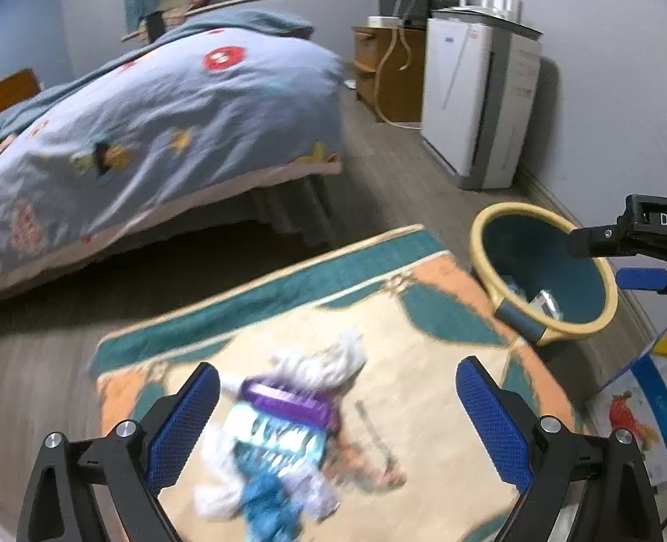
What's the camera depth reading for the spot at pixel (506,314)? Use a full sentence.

In camera coordinates, the spot at pixel (506,314) has a depth of 31.3 cm.

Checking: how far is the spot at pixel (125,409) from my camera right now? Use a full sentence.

From the look of it, the spot at pixel (125,409) is 26.9 cm from the camera.

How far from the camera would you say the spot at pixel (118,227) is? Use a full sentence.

The range from the camera to the spot at pixel (118,227) is 49.8 cm.

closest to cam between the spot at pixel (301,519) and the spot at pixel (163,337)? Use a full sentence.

Measured from the camera, the closer of the spot at pixel (301,519) and the spot at pixel (163,337) is the spot at pixel (301,519).

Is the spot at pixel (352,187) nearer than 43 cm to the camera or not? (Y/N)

N

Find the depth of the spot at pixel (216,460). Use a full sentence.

The spot at pixel (216,460) has a depth from the camera of 22.6 cm.

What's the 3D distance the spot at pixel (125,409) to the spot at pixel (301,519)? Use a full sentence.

The straight-line distance between the spot at pixel (125,409) and the spot at pixel (301,519) is 23.7 cm.

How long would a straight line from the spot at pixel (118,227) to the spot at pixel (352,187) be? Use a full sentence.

In the real scene, the spot at pixel (118,227) and the spot at pixel (352,187) are separated by 69.7 cm, point to point.

